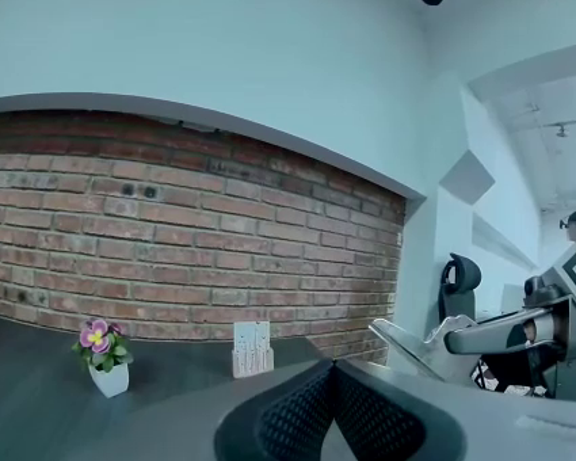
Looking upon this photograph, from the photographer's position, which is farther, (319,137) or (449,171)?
(449,171)

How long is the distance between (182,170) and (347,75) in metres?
0.68

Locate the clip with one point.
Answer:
(408, 349)

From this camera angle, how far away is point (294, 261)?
722 mm

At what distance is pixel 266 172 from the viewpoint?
2.334 ft

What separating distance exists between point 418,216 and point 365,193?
0.29 meters

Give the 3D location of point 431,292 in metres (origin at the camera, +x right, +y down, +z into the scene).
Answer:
(0.614, 0.255, 0.715)

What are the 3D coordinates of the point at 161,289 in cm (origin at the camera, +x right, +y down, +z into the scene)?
(-38.3, 16.2, 57.4)

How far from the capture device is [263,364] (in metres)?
0.45

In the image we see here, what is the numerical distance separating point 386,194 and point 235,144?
2.227ft

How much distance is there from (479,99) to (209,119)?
1.37m

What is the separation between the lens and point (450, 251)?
0.78 m

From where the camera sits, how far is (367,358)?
0.80 metres

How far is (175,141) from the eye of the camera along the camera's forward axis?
2.031 feet

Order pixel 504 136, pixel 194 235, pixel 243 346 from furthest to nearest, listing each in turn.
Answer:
1. pixel 504 136
2. pixel 194 235
3. pixel 243 346

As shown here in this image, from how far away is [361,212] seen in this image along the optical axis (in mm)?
837

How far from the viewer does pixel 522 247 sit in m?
1.54

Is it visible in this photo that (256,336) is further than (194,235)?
No
